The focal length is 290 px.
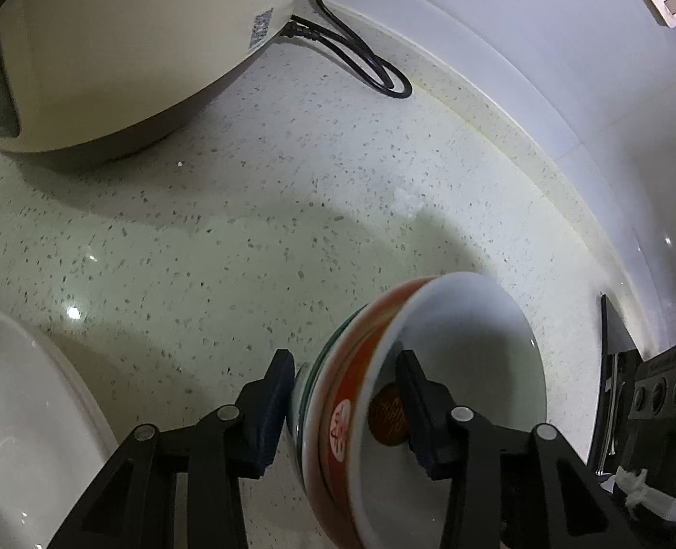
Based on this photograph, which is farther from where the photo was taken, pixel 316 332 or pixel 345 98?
pixel 345 98

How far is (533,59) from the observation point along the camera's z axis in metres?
0.168

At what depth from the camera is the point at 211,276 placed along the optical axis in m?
0.121

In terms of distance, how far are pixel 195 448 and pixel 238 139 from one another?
0.480 feet

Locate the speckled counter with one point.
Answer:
(253, 190)

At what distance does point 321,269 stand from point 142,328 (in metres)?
0.088

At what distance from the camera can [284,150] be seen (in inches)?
6.02

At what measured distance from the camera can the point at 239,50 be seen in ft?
0.335

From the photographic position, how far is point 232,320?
11.9 centimetres

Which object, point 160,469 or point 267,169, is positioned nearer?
point 160,469

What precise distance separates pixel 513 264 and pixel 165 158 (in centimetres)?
24.9

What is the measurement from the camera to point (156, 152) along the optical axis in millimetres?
123

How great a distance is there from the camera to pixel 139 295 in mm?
105

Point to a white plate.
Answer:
[15,429]

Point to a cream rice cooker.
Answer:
(109, 48)

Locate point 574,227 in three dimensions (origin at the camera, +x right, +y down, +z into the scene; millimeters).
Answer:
(312, -63, 294)

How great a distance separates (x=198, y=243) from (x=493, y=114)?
0.283 meters

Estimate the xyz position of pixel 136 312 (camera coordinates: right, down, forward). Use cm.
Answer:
(-8.6, 1.6, 10.3)

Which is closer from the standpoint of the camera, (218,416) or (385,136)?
(218,416)

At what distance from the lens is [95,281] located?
97 mm
